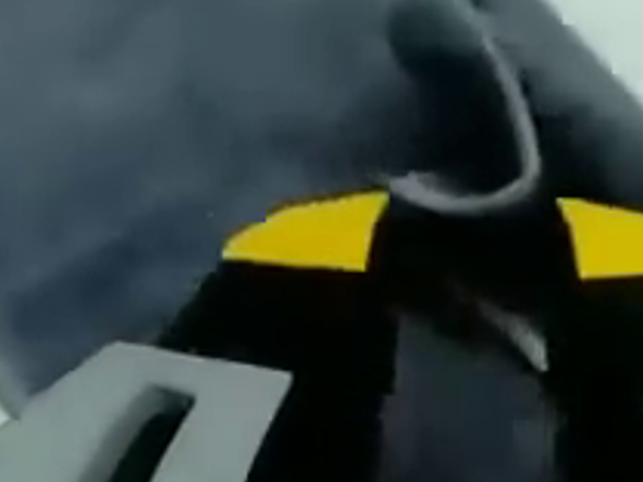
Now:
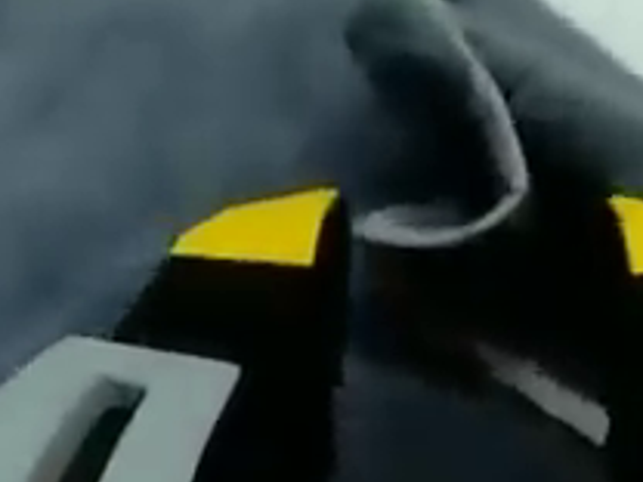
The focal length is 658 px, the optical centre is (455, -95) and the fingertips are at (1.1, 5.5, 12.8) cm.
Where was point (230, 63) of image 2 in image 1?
[277, 32]
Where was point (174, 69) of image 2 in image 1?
[223, 29]
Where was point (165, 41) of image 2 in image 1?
[216, 3]
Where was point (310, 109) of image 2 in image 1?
[349, 82]
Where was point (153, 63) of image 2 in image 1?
[203, 21]
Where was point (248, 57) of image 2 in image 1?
[294, 29]
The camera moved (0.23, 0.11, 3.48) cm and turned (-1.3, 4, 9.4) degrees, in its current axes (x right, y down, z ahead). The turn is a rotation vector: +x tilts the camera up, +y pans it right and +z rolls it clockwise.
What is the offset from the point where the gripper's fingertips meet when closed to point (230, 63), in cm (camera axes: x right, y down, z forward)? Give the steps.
In image 1: (277, 32)
Lens distortion: too large to triangulate
Depth by eye: about 28.8 cm
Right of the camera: about -10.5 cm
Down from the camera: about 7.4 cm
From the fingertips = (right, down, depth) - fingertips = (-10.5, 7.4, 28.8) - (1.1, 5.5, 12.8) = (-11.6, 1.9, 16.0) cm
Between the fingers? no
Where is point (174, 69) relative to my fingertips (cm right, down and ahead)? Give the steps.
In image 1: (223, 29)
Lens distortion: too large to triangulate
Depth by eye: about 28.9 cm
Right of the camera: about -13.5 cm
Down from the camera: about 7.9 cm
From the fingertips = (right, down, depth) - fingertips = (-13.5, 7.9, 28.9) - (1.1, 5.5, 12.8) = (-14.6, 2.4, 16.1) cm
Between the fingers? no
